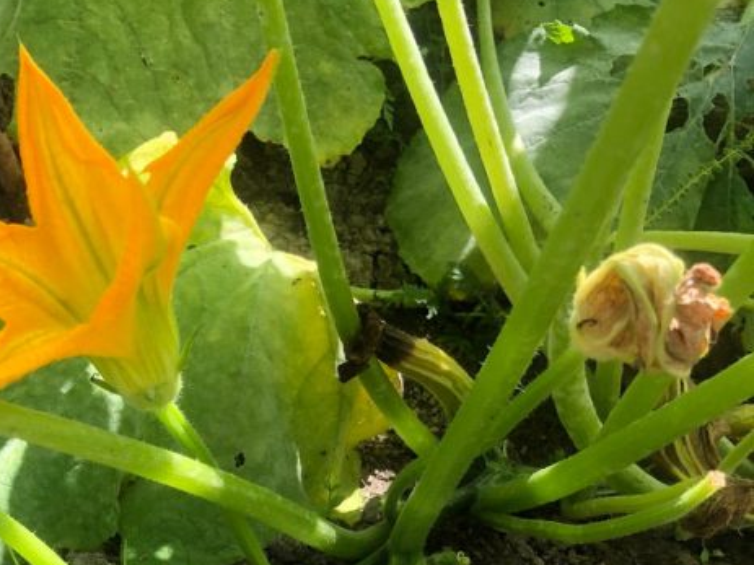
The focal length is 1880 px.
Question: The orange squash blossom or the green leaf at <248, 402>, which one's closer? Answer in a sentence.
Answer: Pretty sure it's the orange squash blossom.

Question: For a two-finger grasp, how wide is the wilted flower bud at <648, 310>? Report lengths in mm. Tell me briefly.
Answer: Maybe 48 millimeters.

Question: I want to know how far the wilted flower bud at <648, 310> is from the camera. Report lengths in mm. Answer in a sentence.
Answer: That's 556 millimeters.

